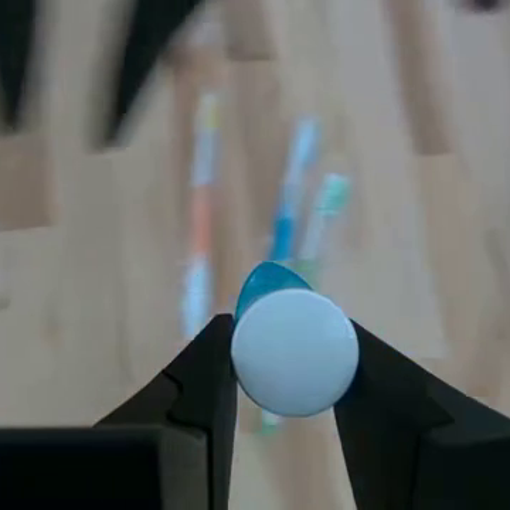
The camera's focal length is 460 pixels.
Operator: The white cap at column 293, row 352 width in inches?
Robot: I'd say 0.9 inches.
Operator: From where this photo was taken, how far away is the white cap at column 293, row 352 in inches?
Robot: Roughly 3.1 inches.
